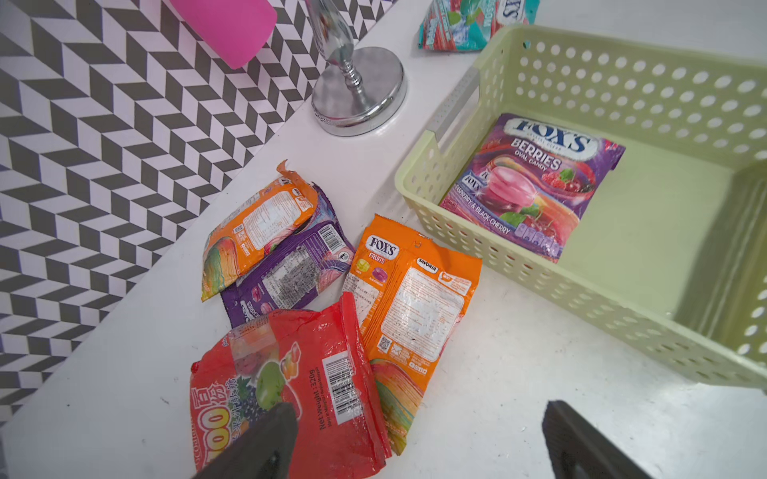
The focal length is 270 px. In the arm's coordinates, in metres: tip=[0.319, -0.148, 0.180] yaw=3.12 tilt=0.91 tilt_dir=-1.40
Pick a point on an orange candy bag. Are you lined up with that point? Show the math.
Orange candy bag: at (251, 232)
Going straight down, the gripper lands at: (450, 393)
Error right in the picture ≈ -0.206 m
Error up in the picture ≈ 0.154 m
Picture right, in the arm's axes = (cos(yaw), sin(yaw)) = (cos(3.12), sin(3.12)) = (-1.000, 0.022)
Picture up, in the arm's axes = (-sin(yaw), cos(yaw)) = (-0.022, -1.000)
Move = error right · picture right + error up · picture up = -0.206 · (-1.000, 0.022) + 0.154 · (-0.022, -1.000) = (0.203, -0.159) m
Target = tip + move = (0.319, -0.148) + (0.203, -0.159) = (0.522, -0.307) m
Length of the move = √(0.203² + (-0.159)²) = 0.258 m
Lined up (within 0.02 m)? 0.258 ≥ 0.02, so no
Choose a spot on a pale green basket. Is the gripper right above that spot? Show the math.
Pale green basket: at (659, 272)
Going straight down, the gripper lands at: (450, 393)
Error right in the picture ≈ 0.185 m
Error up in the picture ≈ 0.089 m
Picture right, in the arm's axes = (cos(yaw), sin(yaw)) = (cos(3.12), sin(3.12)) = (-1.000, 0.022)
Picture up, in the arm's axes = (-sin(yaw), cos(yaw)) = (-0.022, -1.000)
Move = error right · picture right + error up · picture up = 0.185 · (-1.000, 0.022) + 0.089 · (-0.022, -1.000) = (-0.187, -0.085) m
Target = tip + move = (0.319, -0.148) + (-0.187, -0.085) = (0.132, -0.233) m
Length of the move = √((-0.187)² + (-0.085)²) = 0.205 m
Lined up (within 0.02 m)? 0.205 ≥ 0.02, so no
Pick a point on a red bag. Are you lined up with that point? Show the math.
Red bag: at (291, 358)
Going straight down, the gripper lands at: (450, 393)
Error right in the picture ≈ -0.129 m
Error up in the picture ≈ 0.025 m
Picture right, in the arm's axes = (cos(yaw), sin(yaw)) = (cos(3.12), sin(3.12)) = (-1.000, 0.022)
Picture up, in the arm's axes = (-sin(yaw), cos(yaw)) = (-0.022, -1.000)
Move = error right · picture right + error up · picture up = -0.129 · (-1.000, 0.022) + 0.025 · (-0.022, -1.000) = (0.128, -0.028) m
Target = tip + move = (0.319, -0.148) + (0.128, -0.028) = (0.447, -0.176) m
Length of the move = √(0.128² + (-0.028)²) = 0.131 m
Lined up (within 0.02 m)? 0.131 ≥ 0.02, so no
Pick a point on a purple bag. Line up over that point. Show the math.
Purple bag: at (310, 260)
Going straight down, the gripper lands at: (450, 393)
Error right in the picture ≈ -0.144 m
Error up in the picture ≈ 0.125 m
Picture right, in the arm's axes = (cos(yaw), sin(yaw)) = (cos(3.12), sin(3.12)) = (-1.000, 0.022)
Picture up, in the arm's axes = (-sin(yaw), cos(yaw)) = (-0.022, -1.000)
Move = error right · picture right + error up · picture up = -0.144 · (-1.000, 0.022) + 0.125 · (-0.022, -1.000) = (0.141, -0.128) m
Target = tip + move = (0.319, -0.148) + (0.141, -0.128) = (0.460, -0.276) m
Length of the move = √(0.141² + (-0.128)²) = 0.190 m
Lined up already (within 0.02 m)? 0.190 ≥ 0.02, so no
